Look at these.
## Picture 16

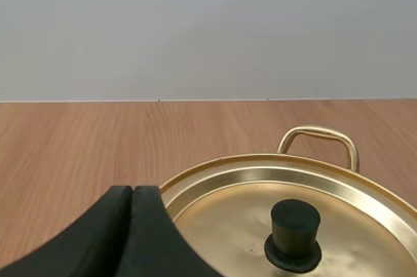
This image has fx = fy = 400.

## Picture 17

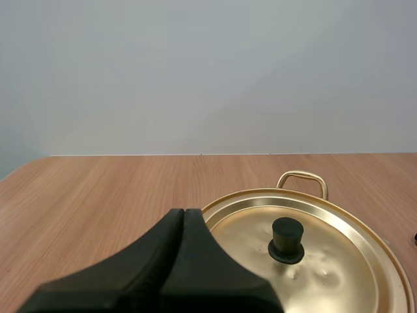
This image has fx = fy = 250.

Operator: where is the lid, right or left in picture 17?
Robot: right
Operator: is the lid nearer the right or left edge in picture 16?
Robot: right
